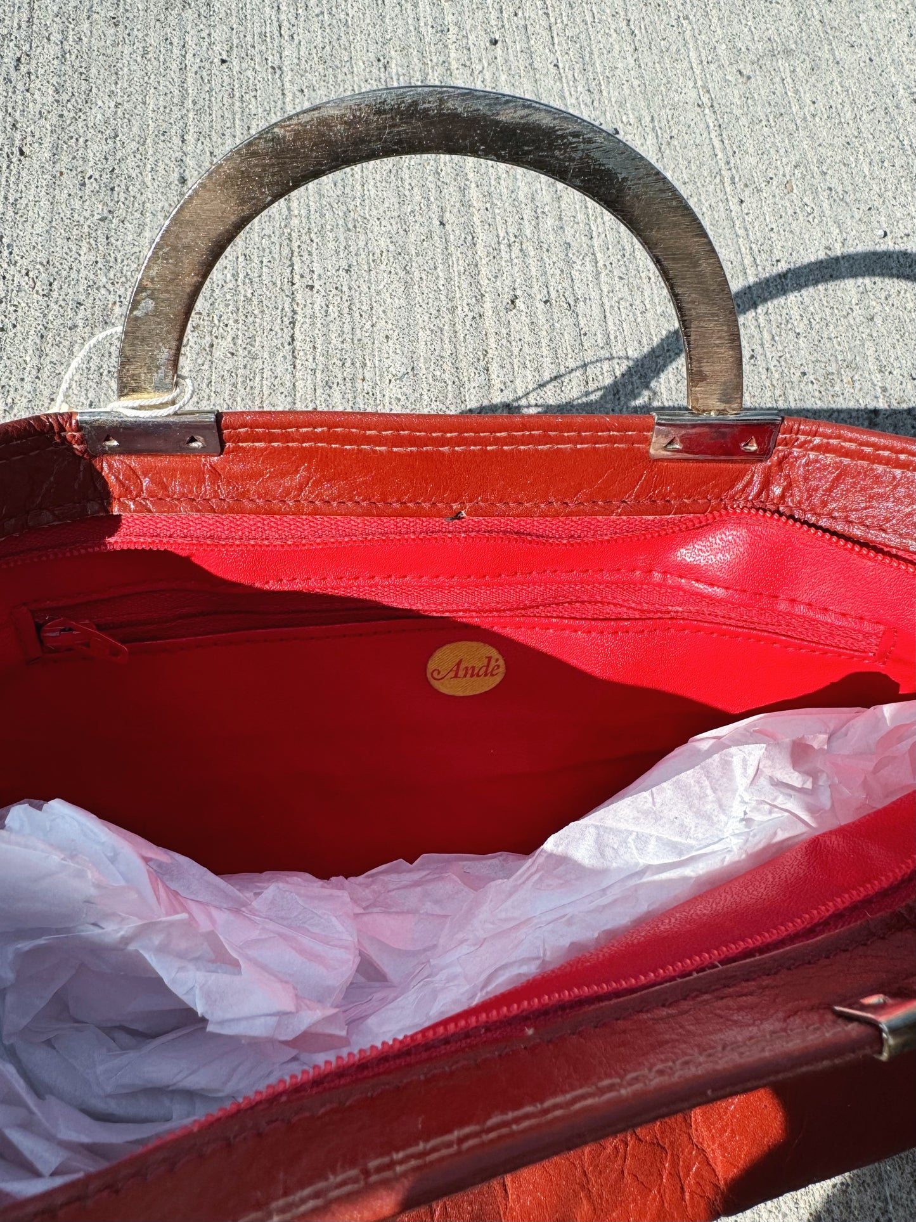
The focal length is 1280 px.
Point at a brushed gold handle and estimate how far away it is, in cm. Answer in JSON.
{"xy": [430, 134], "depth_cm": 27.3}
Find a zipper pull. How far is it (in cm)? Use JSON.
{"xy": [80, 640], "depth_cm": 31.9}
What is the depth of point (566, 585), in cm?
33.6
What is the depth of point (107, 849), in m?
0.33
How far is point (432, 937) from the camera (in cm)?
36.5
